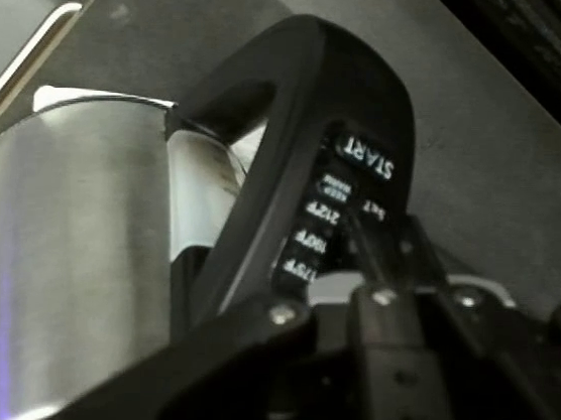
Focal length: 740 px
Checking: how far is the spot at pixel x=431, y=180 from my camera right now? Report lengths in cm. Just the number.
40.5
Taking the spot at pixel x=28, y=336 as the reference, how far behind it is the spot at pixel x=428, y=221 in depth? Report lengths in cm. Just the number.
23.3
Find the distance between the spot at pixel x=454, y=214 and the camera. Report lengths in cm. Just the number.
41.5
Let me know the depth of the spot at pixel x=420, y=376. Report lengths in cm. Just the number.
9.9
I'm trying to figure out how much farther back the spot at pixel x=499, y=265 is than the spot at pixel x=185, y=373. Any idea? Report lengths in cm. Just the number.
32.7
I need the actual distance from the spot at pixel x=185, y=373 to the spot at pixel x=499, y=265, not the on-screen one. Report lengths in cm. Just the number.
35.6
